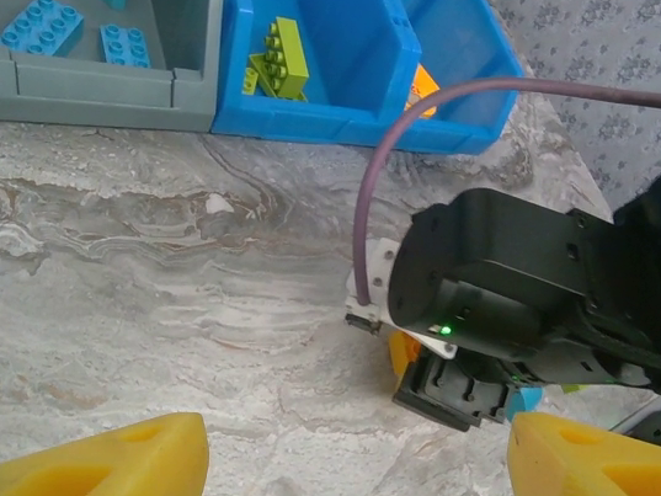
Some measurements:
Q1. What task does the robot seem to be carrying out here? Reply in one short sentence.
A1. It seems to be sorting toy building bricks into bins by colour.

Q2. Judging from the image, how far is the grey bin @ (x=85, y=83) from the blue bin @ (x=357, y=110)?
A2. About 0.212m.

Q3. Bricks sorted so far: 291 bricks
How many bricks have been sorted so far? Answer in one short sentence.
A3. So far, 291 bricks have been sorted.

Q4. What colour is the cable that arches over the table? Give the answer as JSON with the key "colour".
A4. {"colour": "purple"}

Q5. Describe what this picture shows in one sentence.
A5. A black robot arm with a purple cable reaches over a marble-patterned tabletop, with grey and blue bins holding toy bricks behind it and two yellow gripper fingers at the bottom edge.

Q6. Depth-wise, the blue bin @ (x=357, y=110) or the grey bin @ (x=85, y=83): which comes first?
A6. The grey bin.

